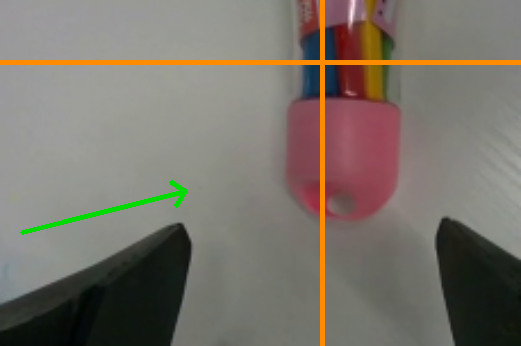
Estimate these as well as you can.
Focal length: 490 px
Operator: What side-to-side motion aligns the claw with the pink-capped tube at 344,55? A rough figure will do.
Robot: 1 cm to the right
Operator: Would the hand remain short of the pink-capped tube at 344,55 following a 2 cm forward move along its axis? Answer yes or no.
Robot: Yes
